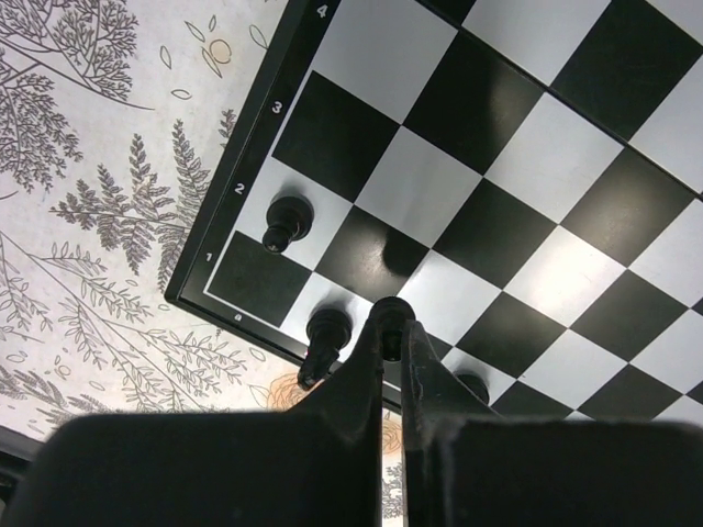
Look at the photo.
the spot at pixel 379,124 camera range:
15.0 cm
measured depth of the spot at pixel 354,379:
9.2 cm
distance from camera to the spot at pixel 602,392:
18.8 cm
estimated 3D distance, the spot at pixel 434,289 to the spot at pixel 454,367:
3.9 cm
spatial distance the spot at pixel 379,124 to the spot at pixel 602,392:
14.2 cm
depth at the spot at pixel 666,402:
18.6 cm
the spot at pixel 604,325 distance from the spot at pixel 354,379:
12.6 cm
the spot at pixel 454,367 depth from viewpoint:
19.2 cm
